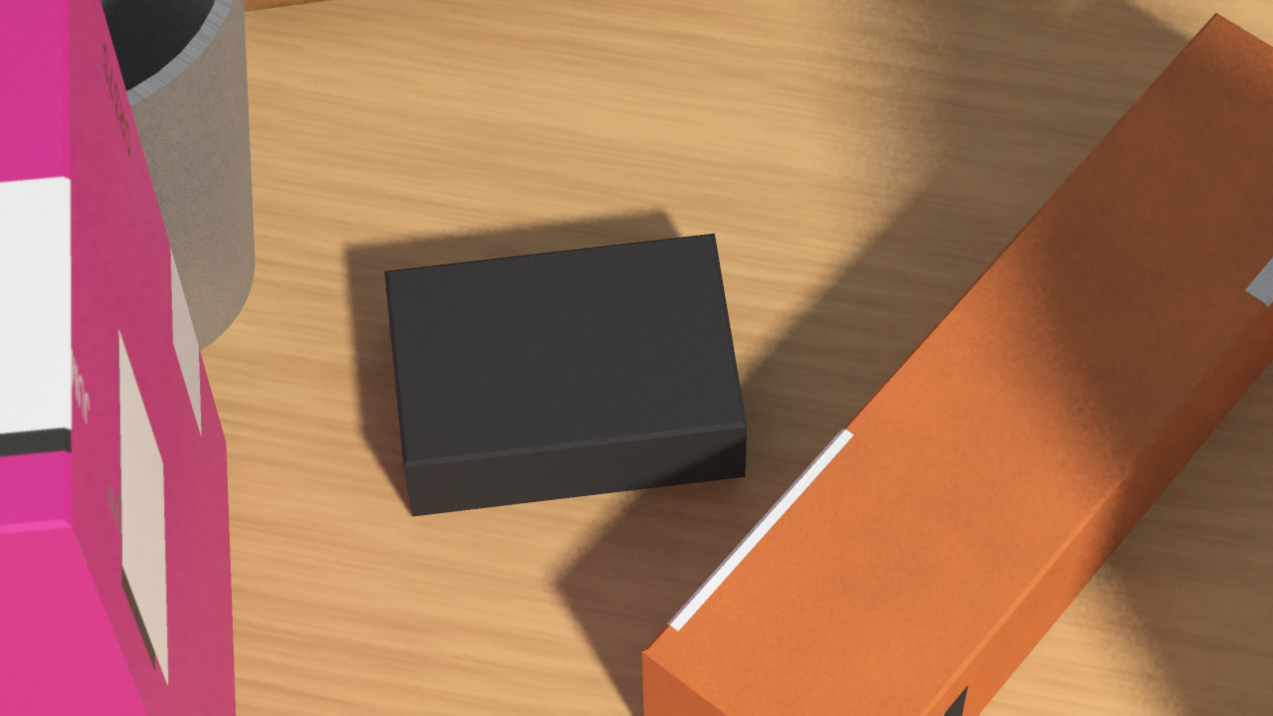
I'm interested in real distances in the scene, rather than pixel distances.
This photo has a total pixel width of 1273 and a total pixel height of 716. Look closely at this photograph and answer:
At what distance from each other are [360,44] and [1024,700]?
0.197 meters

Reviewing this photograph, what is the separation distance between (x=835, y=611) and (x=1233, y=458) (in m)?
0.101

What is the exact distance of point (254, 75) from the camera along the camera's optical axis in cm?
61.0

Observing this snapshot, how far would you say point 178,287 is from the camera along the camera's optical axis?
510mm

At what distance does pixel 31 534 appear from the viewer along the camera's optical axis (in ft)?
1.214

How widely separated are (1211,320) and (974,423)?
0.049 m

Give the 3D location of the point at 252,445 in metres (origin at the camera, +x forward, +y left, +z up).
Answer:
(0.566, 0.074, -0.017)

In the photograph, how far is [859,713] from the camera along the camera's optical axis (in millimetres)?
495

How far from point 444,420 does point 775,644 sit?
0.082m

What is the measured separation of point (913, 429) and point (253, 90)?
0.168 meters

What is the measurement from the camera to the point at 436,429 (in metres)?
0.542

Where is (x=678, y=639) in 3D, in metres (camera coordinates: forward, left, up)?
(0.502, -0.007, -0.048)

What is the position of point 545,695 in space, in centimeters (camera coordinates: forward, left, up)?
(53.8, 1.7, -6.2)

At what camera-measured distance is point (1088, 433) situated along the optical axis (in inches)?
20.52

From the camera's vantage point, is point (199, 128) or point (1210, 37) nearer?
point (199, 128)

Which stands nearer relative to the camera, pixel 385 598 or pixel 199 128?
pixel 199 128

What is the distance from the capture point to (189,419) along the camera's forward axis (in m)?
0.508

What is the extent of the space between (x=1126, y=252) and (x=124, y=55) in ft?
0.636

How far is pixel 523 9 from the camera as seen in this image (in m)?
0.617

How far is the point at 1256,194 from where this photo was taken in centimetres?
54.6

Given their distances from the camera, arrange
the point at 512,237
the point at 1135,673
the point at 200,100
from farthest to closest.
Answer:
the point at 512,237, the point at 1135,673, the point at 200,100

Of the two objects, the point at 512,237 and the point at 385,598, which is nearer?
the point at 385,598

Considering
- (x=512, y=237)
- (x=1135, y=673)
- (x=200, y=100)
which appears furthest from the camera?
(x=512, y=237)
